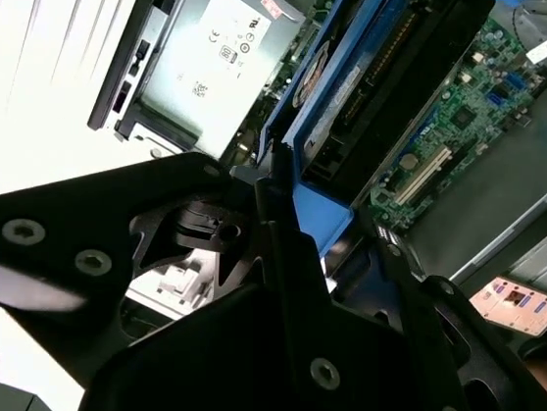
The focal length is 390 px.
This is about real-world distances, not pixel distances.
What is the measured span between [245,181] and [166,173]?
0.029 m

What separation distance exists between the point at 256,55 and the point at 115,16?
0.236m

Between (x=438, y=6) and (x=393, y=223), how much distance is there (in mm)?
404

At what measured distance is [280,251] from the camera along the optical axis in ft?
0.288

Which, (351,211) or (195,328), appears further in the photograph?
(351,211)

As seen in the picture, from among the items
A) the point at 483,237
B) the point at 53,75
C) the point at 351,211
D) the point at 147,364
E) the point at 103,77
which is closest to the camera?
the point at 147,364

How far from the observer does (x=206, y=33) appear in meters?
0.277

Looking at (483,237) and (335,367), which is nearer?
(335,367)

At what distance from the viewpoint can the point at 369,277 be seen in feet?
0.379

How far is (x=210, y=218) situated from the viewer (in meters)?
0.106

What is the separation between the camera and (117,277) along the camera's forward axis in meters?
0.068

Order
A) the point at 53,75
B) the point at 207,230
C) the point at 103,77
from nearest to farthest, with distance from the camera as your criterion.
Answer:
the point at 207,230 < the point at 103,77 < the point at 53,75

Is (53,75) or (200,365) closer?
(200,365)

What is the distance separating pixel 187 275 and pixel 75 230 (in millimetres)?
517

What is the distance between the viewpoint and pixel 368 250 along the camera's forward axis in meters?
0.124

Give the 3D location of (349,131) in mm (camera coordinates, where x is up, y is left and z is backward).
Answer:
(25, -25, -130)

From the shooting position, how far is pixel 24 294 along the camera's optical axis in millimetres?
63

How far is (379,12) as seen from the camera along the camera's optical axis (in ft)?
0.419

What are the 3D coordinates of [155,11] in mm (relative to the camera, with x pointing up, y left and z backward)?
(131, 80, -264)

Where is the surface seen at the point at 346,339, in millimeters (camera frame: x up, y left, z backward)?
(-26, -14, -75)

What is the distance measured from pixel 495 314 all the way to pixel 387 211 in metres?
0.238

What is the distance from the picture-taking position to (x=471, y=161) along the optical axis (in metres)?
0.448

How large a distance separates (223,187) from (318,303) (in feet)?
0.148
